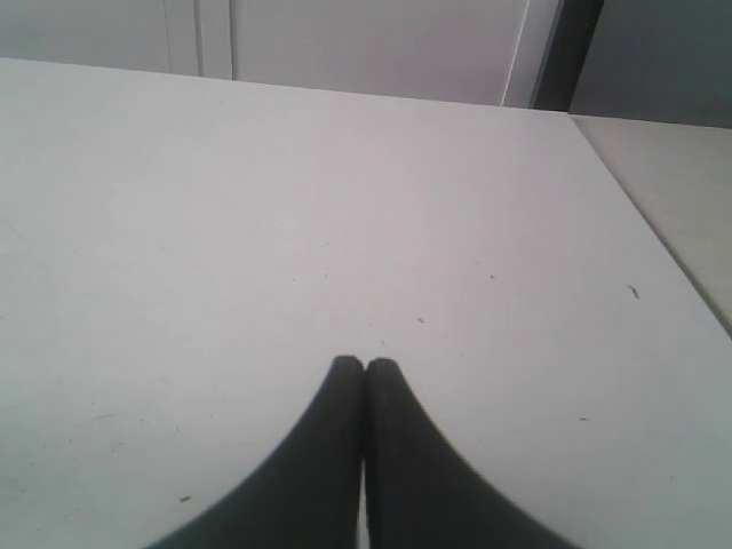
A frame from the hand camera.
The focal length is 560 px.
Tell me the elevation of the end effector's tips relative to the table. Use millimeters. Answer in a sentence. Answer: I'd estimate 159 mm.
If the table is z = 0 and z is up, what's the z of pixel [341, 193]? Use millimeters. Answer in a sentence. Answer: It's 0 mm up.
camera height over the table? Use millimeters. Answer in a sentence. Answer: The camera is at 255 mm.
